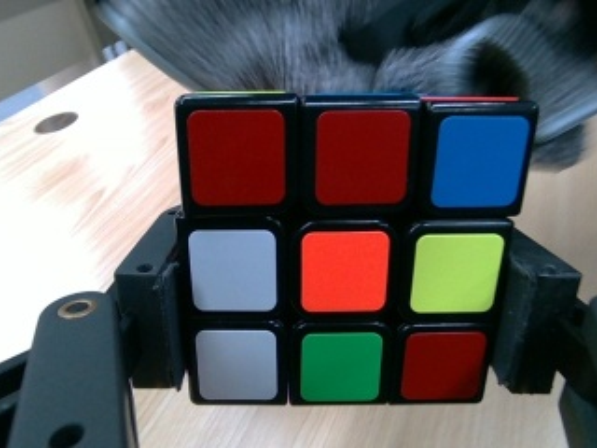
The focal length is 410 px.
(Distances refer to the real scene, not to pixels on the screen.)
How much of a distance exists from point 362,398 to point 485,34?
101 millimetres

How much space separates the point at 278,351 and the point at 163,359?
2.3 centimetres

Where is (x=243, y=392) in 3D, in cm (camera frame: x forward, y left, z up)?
(8.6, 1.2, -3.6)

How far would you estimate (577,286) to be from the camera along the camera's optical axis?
0.073 metres

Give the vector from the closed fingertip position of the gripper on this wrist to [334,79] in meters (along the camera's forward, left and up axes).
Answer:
(0.011, -0.005, 0.046)

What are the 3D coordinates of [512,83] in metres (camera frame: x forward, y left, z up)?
(0.119, -0.061, 0.041)

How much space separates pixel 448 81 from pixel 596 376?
3.31 inches

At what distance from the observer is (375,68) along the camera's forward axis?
0.403 feet

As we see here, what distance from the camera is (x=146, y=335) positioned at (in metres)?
0.074

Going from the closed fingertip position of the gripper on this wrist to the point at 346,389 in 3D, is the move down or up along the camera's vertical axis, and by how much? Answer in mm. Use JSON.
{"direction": "down", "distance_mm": 33}

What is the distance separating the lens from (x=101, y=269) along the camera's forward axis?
263mm

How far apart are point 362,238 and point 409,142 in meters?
0.019

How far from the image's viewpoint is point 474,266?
3.16 inches

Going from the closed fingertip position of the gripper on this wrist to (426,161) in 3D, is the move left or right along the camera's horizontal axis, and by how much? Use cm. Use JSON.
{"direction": "right", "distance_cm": 1.8}

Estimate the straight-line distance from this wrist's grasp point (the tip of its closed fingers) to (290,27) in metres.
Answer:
0.060

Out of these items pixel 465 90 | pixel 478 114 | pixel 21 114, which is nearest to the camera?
pixel 478 114

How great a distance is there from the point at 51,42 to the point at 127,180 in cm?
161.4

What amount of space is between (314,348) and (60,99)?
545 millimetres

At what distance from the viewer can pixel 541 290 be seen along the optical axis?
7.3 cm

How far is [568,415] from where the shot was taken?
7.0 centimetres

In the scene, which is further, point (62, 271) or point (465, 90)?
point (62, 271)

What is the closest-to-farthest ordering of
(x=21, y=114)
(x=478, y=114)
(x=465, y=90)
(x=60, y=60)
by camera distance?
(x=478, y=114)
(x=465, y=90)
(x=21, y=114)
(x=60, y=60)

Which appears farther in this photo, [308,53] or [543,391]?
[308,53]

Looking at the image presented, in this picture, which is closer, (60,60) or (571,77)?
(571,77)

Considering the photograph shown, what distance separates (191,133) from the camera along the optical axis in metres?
0.072

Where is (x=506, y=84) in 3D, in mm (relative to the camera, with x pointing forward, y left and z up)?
(119, -60, 40)

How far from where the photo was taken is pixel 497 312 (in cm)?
8.3
